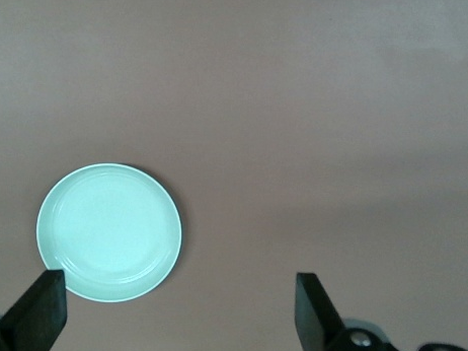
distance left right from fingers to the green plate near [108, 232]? 0.130 m to the left to line up with the green plate near [108, 232].
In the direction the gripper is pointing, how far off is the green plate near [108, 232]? Roughly 0.386 m.
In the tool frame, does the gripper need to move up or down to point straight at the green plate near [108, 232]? For pointing at the green plate near [108, 232], the required vertical shift in gripper coordinates is down.
